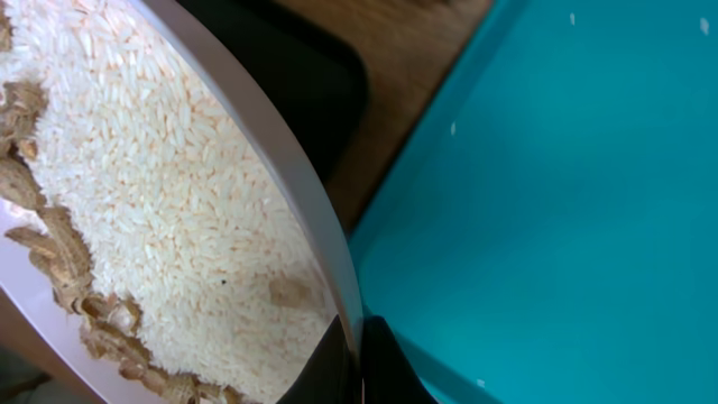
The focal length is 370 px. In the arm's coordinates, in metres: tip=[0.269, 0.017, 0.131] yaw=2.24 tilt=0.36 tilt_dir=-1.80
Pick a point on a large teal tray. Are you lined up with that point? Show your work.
Large teal tray: at (534, 240)
Spot straight below the gripper: (408, 220)
Offset right in the picture ≈ 0.073 m
Offset up in the picture ≈ -0.007 m
Picture right, in the arm's axes = (cos(yaw), sin(yaw)) = (cos(2.24), sin(2.24)) = (-0.620, 0.784)
Picture up, in the arm's axes = (-sin(yaw), cos(yaw)) = (-0.784, -0.620)
Move = offset right × picture right + offset up × picture up = 0.073 × (-0.620, 0.784) + (-0.007) × (-0.784, -0.620) = (-0.040, 0.062) m
Target = tip + move = (0.269, 0.017) + (-0.040, 0.062) = (0.229, 0.079) m
Distance to move = √((-0.040)² + 0.062²) = 0.074 m
Lined up (within 0.02 m)? 0.074 ≥ 0.02, so no
